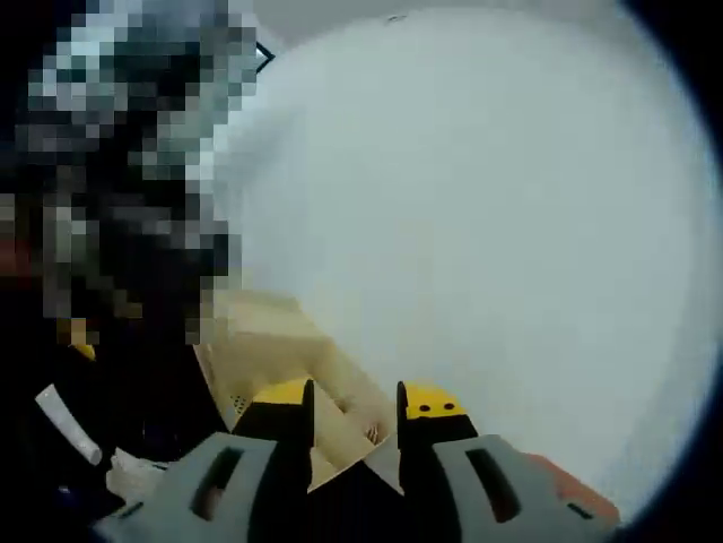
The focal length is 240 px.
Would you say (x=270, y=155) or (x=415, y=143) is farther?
(x=270, y=155)

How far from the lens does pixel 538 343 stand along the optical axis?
0.274 metres

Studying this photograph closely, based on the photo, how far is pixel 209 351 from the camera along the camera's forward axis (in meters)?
0.320

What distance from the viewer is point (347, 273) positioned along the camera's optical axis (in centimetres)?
47.8

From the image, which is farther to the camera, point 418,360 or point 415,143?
point 415,143

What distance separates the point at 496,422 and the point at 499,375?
0.080 m

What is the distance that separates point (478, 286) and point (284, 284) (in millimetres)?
435

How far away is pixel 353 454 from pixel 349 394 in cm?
11.2

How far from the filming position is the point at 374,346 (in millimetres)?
410

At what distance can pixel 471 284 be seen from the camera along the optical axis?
1.160 ft

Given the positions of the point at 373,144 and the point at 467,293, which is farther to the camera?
the point at 373,144

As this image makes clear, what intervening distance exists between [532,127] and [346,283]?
525mm

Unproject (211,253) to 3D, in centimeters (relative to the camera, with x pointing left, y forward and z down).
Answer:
(48.2, 67.4, -5.6)

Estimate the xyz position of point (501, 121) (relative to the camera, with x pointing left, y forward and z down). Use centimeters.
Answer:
(-30.4, 37.2, -32.1)

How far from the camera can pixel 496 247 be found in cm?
34.6

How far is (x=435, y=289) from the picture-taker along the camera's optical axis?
0.382 meters

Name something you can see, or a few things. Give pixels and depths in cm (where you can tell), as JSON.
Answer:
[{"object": "white tube", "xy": [66, 423]}, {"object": "cabinet", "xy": [271, 339], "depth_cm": 32.8}]

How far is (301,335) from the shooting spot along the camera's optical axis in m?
0.385
